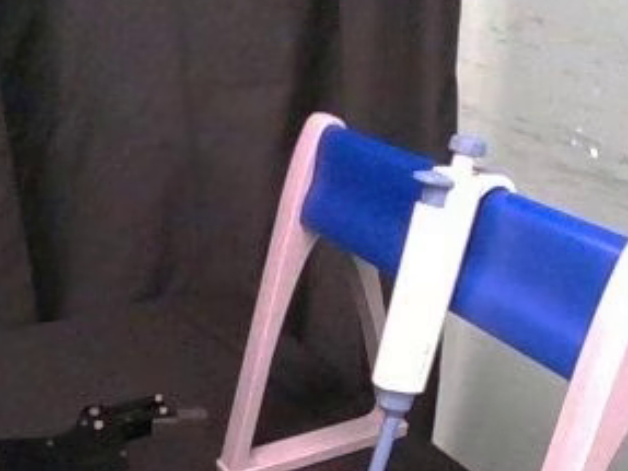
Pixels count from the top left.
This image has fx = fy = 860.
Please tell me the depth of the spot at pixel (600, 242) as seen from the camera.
40.0 centimetres

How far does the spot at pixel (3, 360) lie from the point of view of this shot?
83.5 centimetres

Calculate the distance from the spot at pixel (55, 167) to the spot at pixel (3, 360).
20.3 centimetres

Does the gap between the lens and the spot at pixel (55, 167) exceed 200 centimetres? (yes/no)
no

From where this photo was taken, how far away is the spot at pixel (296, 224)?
60.9 centimetres

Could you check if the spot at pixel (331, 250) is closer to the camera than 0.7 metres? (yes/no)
no

